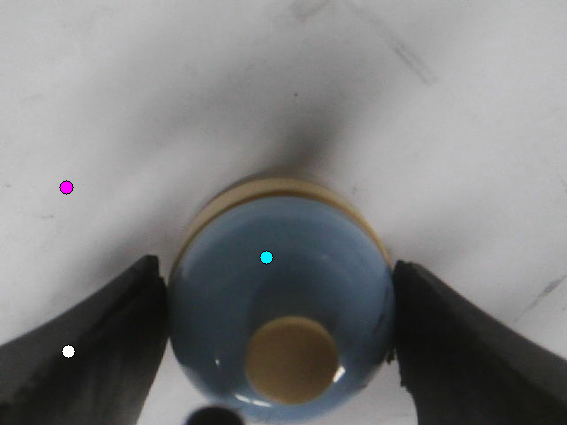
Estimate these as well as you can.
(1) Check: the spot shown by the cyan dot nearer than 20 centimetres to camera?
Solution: yes
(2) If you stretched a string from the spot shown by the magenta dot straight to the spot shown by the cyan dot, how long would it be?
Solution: approximately 7.2 centimetres
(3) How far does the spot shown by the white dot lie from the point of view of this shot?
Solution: approximately 7.2 centimetres
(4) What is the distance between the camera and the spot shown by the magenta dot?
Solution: approximately 13.2 centimetres
